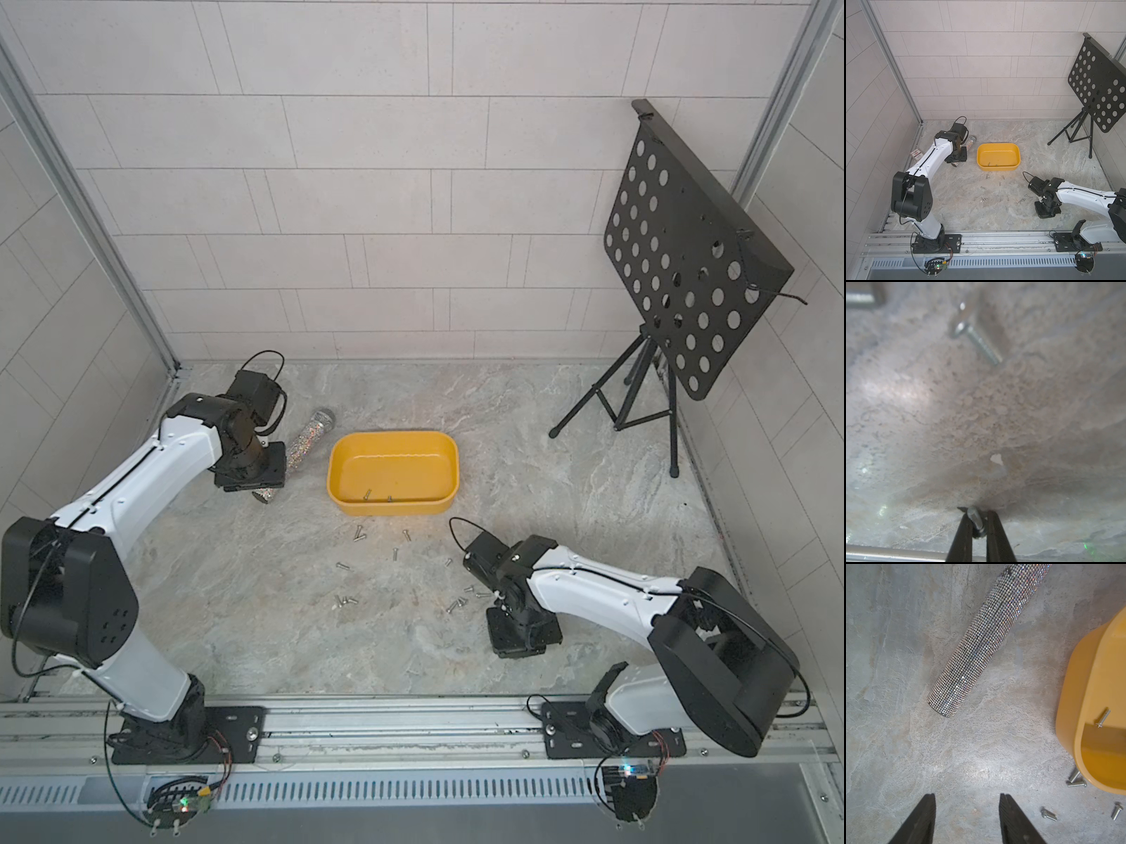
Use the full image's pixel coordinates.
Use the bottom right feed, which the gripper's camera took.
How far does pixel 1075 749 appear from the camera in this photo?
0.152m

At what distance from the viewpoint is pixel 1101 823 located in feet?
0.791

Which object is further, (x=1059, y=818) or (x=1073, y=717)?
(x=1059, y=818)

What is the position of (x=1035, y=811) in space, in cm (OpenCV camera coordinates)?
(7.0, 14.7, 23.3)

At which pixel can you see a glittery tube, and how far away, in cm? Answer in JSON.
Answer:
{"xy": [983, 644], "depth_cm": 16.0}

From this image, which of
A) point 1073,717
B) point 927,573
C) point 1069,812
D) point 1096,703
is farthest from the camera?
point 1069,812

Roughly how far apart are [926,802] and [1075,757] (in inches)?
5.28

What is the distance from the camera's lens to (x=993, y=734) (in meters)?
0.212

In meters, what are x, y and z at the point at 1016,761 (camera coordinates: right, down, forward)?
(0.040, 0.075, 0.220)

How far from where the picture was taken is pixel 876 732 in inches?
7.93

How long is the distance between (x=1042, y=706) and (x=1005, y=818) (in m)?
0.154

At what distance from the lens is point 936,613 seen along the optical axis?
0.607 feet

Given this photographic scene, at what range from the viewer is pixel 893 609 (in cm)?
18.1

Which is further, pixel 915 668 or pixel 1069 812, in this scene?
pixel 1069 812

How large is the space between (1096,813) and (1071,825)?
0.124 feet

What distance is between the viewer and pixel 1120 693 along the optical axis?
20.9cm

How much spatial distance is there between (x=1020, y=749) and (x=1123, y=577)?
213 mm

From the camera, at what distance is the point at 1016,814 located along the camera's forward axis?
0.241 feet
